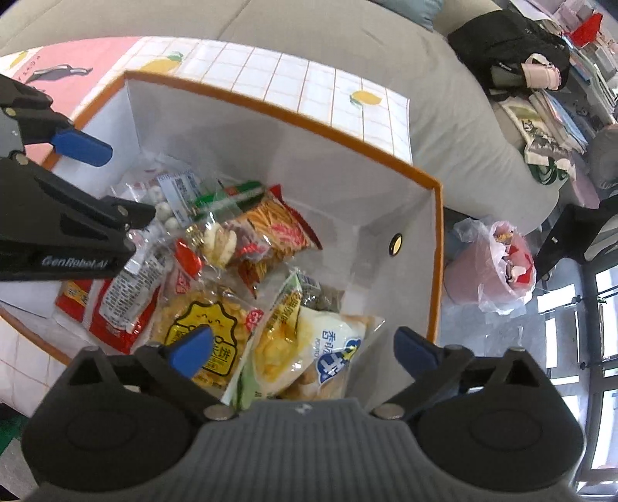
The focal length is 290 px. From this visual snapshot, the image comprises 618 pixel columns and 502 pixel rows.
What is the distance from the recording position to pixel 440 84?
0.507 meters

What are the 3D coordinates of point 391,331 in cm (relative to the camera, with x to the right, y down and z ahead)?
(6.8, 5.5, 21.9)

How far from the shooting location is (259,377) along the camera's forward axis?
160 mm

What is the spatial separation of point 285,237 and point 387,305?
106mm

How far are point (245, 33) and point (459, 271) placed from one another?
78.0cm

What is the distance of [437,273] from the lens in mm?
187

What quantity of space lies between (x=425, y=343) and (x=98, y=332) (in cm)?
24.2

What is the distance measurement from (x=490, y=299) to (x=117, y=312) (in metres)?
0.784

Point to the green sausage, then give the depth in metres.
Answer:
(228, 195), 0.243 metres

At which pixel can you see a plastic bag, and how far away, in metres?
(498,263), 0.634 metres

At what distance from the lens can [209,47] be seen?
1.190 feet

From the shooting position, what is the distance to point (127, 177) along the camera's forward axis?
0.255 m

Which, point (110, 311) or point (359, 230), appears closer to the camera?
point (110, 311)

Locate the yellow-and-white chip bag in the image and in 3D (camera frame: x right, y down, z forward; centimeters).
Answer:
(304, 347), at (-0.1, 4.9, 15.9)

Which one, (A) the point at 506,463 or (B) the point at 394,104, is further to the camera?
(B) the point at 394,104

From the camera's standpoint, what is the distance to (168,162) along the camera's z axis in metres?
0.270

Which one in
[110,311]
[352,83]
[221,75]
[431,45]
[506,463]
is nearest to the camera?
[506,463]

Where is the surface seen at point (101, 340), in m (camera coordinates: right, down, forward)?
(-0.175, 0.067, 0.197)

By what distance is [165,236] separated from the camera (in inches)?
8.71

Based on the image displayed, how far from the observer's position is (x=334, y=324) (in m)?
0.173
